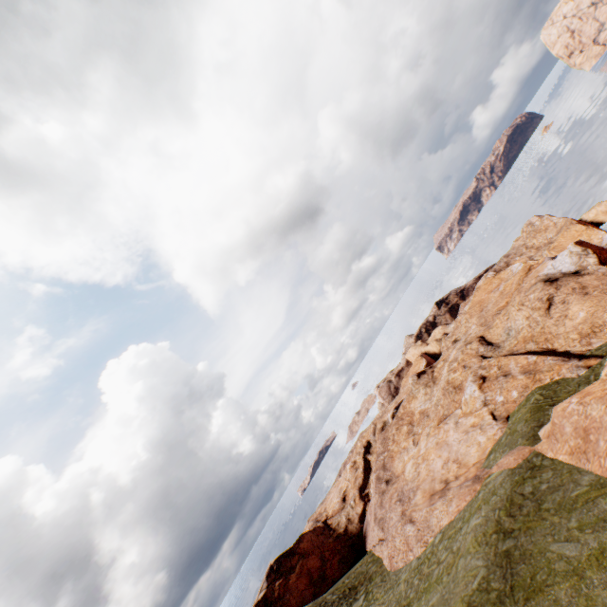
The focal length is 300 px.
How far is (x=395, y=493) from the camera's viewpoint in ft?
107

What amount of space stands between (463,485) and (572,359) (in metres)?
11.8

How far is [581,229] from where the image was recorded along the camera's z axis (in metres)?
44.2

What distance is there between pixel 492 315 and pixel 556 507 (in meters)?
30.6

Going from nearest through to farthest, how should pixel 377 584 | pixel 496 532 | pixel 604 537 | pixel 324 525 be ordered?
1. pixel 604 537
2. pixel 496 532
3. pixel 377 584
4. pixel 324 525

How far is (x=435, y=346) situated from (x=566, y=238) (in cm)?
3489

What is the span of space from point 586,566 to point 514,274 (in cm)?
3803

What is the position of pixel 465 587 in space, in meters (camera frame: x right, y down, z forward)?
(6.69, 11.76, 12.56)

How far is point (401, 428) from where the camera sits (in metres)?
46.9

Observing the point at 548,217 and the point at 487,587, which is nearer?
the point at 487,587

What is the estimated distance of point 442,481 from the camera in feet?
83.7

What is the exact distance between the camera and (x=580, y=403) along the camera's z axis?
556 inches

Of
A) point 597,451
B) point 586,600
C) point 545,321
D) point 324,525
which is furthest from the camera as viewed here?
point 324,525

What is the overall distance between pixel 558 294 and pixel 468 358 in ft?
36.5

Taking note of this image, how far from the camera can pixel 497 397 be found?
26.1m

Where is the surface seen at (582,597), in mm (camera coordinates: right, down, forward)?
(8132, 8546, 8836)

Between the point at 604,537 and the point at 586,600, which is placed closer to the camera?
the point at 586,600

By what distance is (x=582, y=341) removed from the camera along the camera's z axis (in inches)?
904

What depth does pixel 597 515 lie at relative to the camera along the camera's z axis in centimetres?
1062

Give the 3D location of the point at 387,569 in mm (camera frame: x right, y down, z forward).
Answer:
(7000, 22188, 25312)

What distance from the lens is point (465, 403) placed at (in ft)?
95.9

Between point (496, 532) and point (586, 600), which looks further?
point (496, 532)

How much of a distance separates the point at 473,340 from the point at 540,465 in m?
22.0
